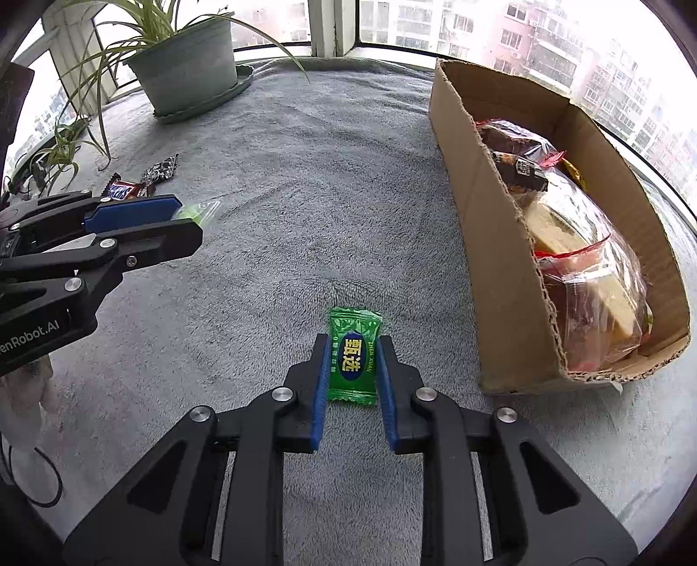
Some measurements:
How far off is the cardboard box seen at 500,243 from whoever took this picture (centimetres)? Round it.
10 cm.
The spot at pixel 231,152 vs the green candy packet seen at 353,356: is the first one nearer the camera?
No.
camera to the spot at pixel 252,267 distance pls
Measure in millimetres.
148 mm.
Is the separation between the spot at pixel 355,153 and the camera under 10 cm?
No.
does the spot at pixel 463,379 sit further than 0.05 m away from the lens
Yes.
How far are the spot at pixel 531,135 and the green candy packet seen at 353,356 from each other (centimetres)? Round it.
20 cm.
